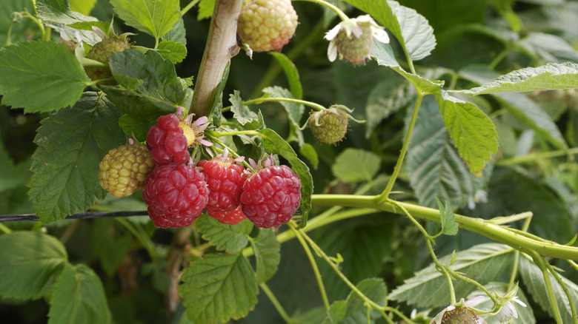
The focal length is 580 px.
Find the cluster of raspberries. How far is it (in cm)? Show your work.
Pixel: (198, 181)
Edges: (103, 159), (299, 203)
Span in the image = √((299 − 103)² + (203 − 159)²) = 201 px
True span ≈ 6.3 cm
Depth = focal length × true span / span in the image = 580 × 6.3 / 201 = 18.2 cm
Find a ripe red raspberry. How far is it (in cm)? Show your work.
Pixel: (175, 195)
Edges: (156, 226), (193, 167)
Span in the image = √((193 − 156)² + (226 − 167)²) = 70 px
True span ≈ 2.1 cm
Depth = focal length × true span / span in the image = 580 × 2.1 / 70 = 17.4 cm
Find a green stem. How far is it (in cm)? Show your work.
Pixel: (403, 149)
Edges: (384, 201), (422, 92)
Span in the image = √((422 − 384)² + (201 − 92)²) = 115 px
True span ≈ 4.4 cm
Depth = focal length × true span / span in the image = 580 × 4.4 / 115 = 22.2 cm
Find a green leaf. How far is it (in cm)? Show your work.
Pixel: (72, 156)
Edges: (43, 221), (99, 95)
Span in the image = √((99 − 43)² + (221 − 95)²) = 138 px
True span ≈ 4.6 cm
Depth = focal length × true span / span in the image = 580 × 4.6 / 138 = 19.3 cm
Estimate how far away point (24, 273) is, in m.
0.260
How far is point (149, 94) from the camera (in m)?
0.178
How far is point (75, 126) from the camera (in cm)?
19.5
